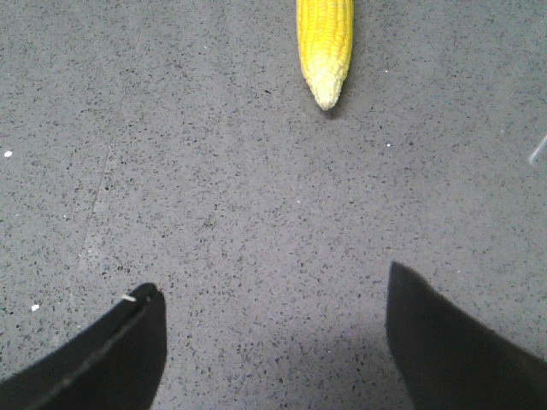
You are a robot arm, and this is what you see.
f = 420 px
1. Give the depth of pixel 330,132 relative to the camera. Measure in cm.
approximately 33.8 cm
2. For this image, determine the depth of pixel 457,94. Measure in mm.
approximately 356 mm
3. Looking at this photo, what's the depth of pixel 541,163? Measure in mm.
approximately 318 mm
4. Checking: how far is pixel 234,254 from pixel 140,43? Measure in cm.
approximately 23.5 cm
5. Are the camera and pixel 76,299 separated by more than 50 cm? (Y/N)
N
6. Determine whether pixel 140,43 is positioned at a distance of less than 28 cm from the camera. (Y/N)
N
